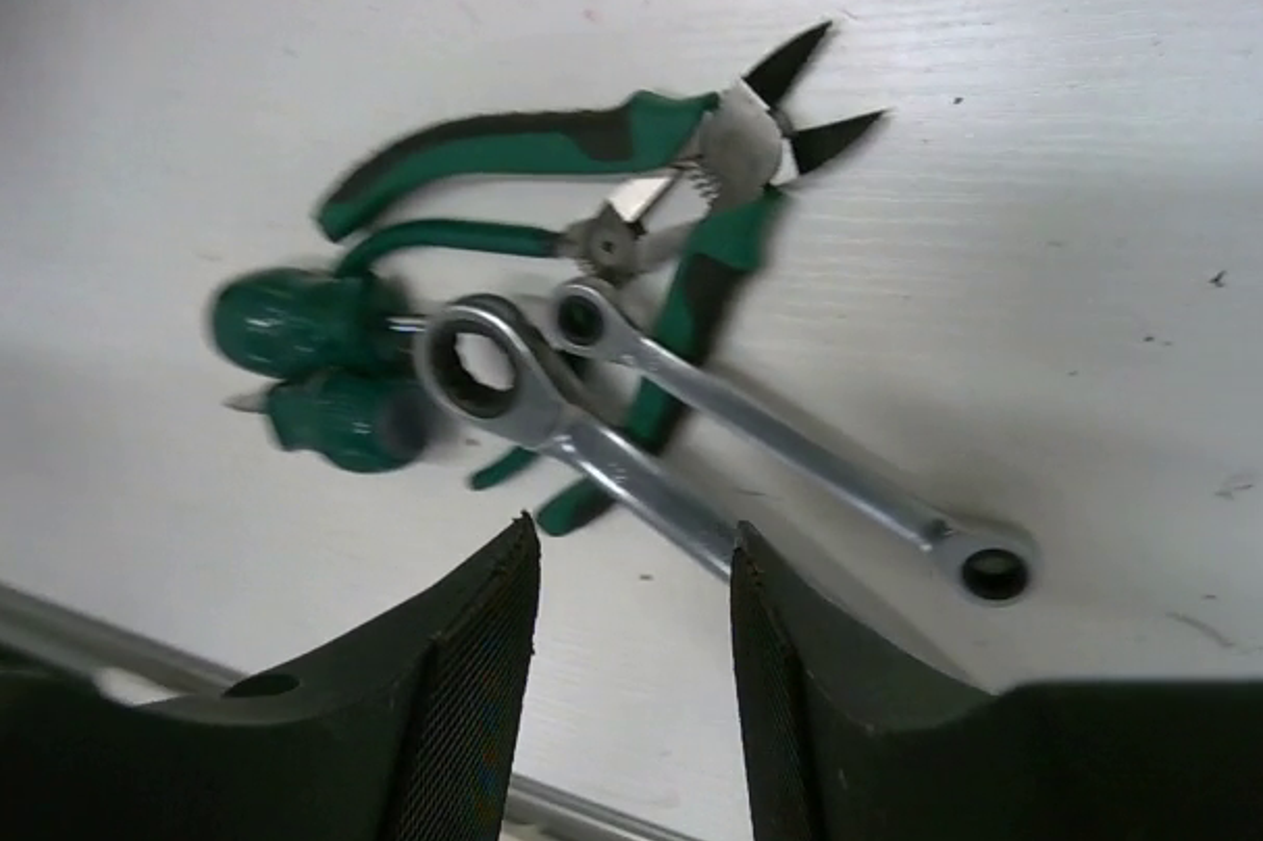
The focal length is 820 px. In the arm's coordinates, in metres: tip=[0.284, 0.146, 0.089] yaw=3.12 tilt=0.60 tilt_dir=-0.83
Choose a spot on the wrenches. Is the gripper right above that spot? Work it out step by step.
Wrenches: pixel (791, 448)
Spot straight below the gripper: (767, 398)
Gap right in the image ≈ 0.008 m
Gap up in the image ≈ -0.013 m
Image right, in the arm's axes = (cos(yaw), sin(yaw)) = (cos(3.12), sin(3.12)) = (-1.000, 0.022)
Image up, in the arm's axes = (-sin(yaw), cos(yaw)) = (-0.022, -1.000)
Move = gap right × image right + gap up × image up = 0.008 × (-1.000, 0.022) + (-0.013) × (-0.022, -1.000) = (-0.008, 0.013) m
New position = tip + move = (0.284, 0.146) + (-0.008, 0.013) = (0.276, 0.159) m
Distance to move = √((-0.008)² + 0.013²) = 0.015 m
Lined up (within 0.02 m)? 0.015 < 0.02, so yes
